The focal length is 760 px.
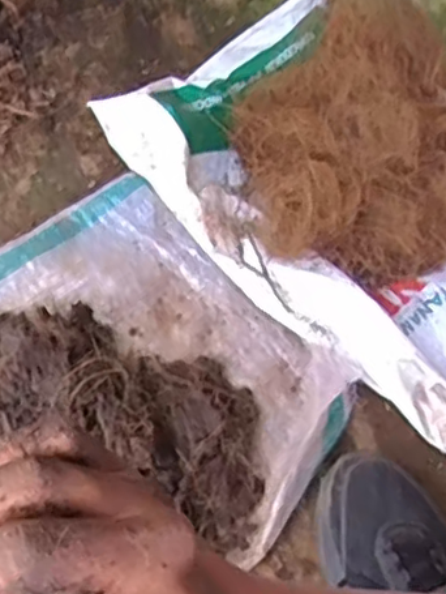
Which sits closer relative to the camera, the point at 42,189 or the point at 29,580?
the point at 29,580

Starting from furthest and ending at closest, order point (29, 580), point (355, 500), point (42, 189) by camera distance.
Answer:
1. point (42, 189)
2. point (355, 500)
3. point (29, 580)

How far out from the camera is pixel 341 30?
683mm

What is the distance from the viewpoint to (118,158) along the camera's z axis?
71.8cm

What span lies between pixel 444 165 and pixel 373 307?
14.6 centimetres

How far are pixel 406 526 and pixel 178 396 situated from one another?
0.631 ft

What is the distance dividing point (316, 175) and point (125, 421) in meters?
0.254

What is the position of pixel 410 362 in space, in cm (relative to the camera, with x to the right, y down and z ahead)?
(15.2, 5.2, 62.7)

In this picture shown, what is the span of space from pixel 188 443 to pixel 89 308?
0.490 feet

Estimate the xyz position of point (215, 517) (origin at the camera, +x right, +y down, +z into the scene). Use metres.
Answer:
(-0.006, 0.168, 0.590)

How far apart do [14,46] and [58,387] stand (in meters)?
0.399

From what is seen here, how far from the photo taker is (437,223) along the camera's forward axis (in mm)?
660

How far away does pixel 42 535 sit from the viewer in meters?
0.203

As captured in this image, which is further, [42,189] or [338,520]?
[42,189]

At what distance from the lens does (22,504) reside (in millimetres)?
213

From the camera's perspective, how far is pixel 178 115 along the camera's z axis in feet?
2.236

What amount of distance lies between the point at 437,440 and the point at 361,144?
250 mm

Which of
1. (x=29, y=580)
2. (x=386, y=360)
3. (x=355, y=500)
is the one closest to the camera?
(x=29, y=580)

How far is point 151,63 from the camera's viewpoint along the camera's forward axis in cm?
78.7

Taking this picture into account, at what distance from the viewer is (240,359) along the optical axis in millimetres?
654

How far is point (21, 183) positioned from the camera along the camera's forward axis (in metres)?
0.703

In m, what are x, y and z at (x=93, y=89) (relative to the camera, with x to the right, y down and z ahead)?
(-0.133, -0.213, 0.759)

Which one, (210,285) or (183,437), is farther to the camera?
(210,285)
